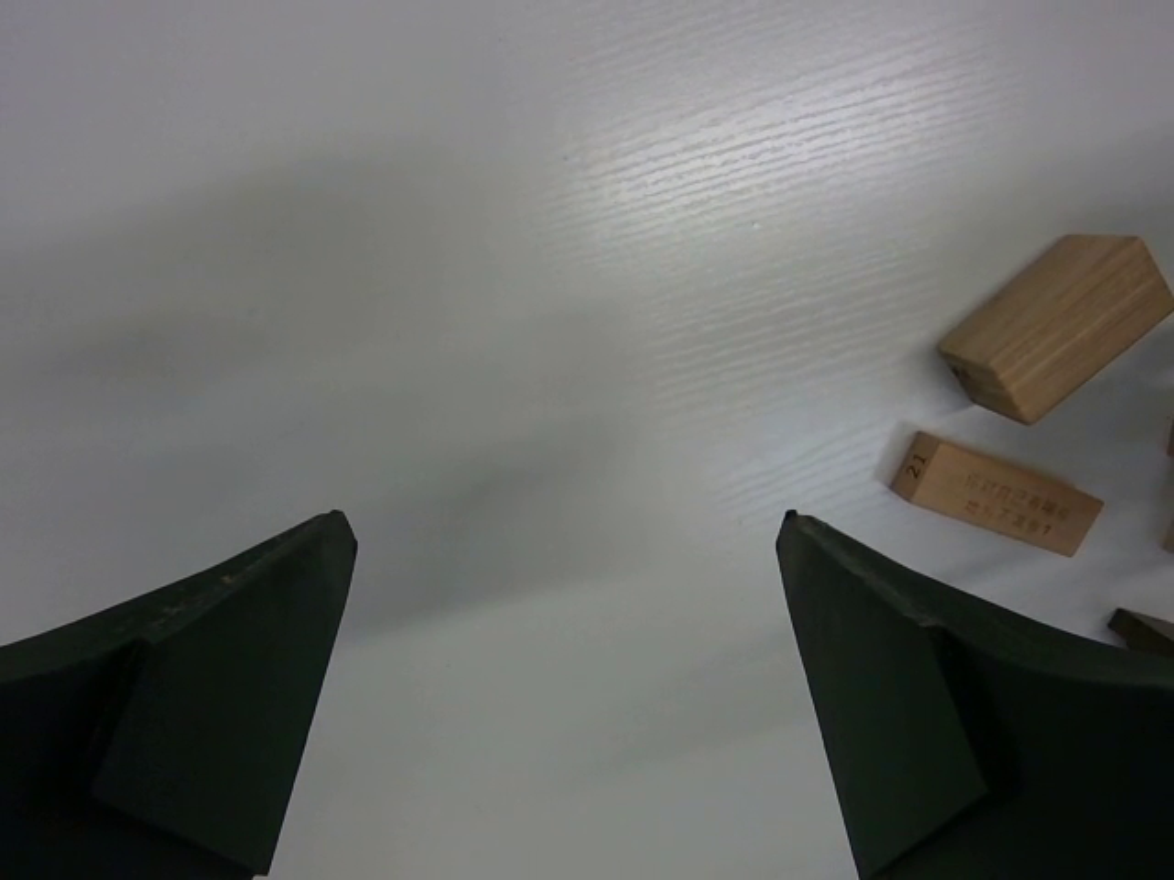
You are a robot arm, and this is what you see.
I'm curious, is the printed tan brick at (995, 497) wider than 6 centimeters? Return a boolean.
False
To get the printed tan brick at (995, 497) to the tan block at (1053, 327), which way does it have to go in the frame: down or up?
Up.
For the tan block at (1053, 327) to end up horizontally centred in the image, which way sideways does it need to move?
Left.
